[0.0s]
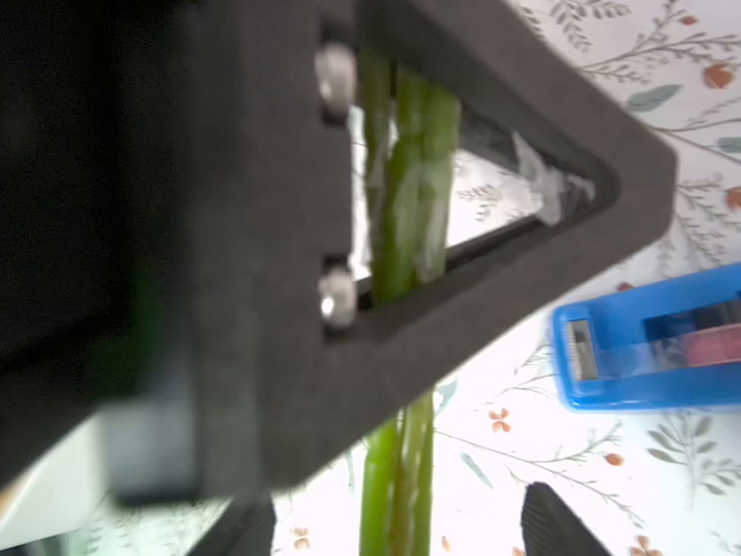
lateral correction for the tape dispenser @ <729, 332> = right
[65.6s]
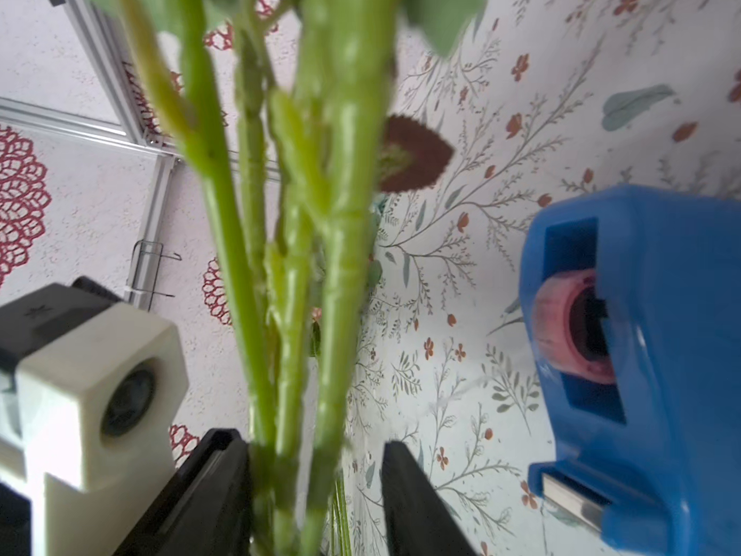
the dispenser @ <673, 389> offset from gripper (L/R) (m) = right by 0.107
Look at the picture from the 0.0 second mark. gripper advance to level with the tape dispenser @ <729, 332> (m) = 0.066
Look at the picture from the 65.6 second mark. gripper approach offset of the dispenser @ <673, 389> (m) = 0.018
